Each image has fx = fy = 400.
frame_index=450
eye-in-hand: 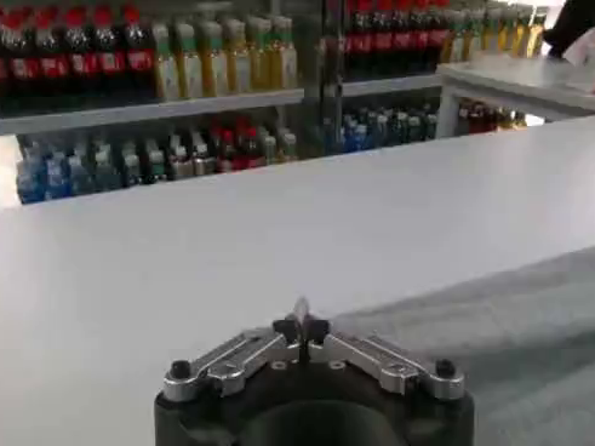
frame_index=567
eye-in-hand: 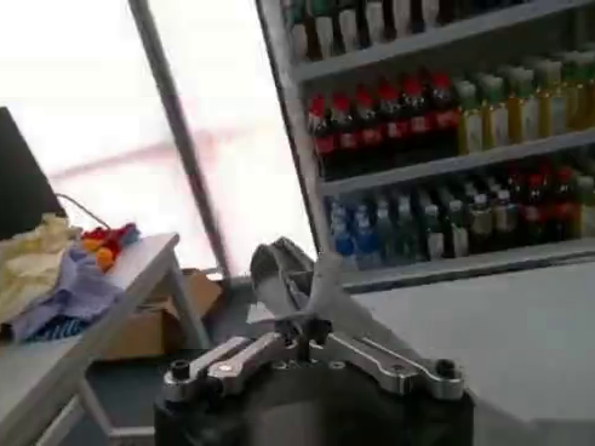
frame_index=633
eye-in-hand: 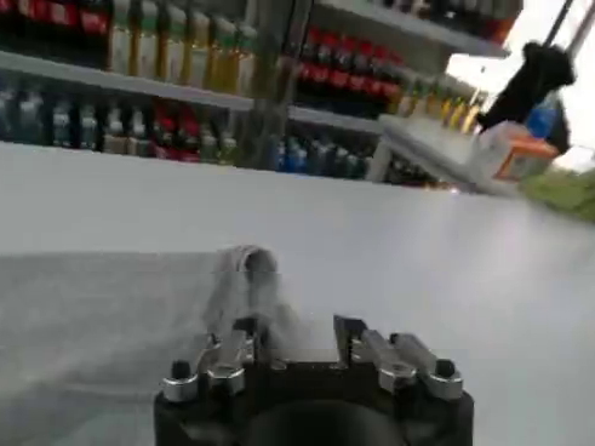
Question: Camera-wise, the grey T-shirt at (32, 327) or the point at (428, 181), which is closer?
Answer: grey T-shirt at (32, 327)

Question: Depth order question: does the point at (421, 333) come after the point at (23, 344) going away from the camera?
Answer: Yes

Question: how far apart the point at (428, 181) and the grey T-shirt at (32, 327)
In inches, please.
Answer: 65.7

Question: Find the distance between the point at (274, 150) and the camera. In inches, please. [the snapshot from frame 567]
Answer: 76.1

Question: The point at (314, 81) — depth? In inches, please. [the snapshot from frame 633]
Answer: 53.0

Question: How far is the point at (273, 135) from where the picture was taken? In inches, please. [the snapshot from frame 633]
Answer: 49.2

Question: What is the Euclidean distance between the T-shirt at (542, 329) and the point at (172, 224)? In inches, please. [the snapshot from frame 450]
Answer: 12.2

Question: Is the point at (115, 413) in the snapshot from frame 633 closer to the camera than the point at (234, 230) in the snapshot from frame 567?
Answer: Yes

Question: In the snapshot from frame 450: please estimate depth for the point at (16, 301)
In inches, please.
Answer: 11.2

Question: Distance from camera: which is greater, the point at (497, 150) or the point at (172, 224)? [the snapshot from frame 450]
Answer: point at (497, 150)

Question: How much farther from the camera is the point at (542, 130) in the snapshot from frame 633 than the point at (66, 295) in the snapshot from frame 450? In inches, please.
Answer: 32.2

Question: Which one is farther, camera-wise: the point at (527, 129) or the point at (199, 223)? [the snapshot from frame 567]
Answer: point at (199, 223)

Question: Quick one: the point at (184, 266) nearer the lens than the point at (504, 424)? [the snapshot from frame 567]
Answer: No

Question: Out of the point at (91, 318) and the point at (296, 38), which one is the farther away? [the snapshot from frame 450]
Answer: point at (296, 38)

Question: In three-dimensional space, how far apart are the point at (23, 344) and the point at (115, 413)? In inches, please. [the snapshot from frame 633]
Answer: 2.8

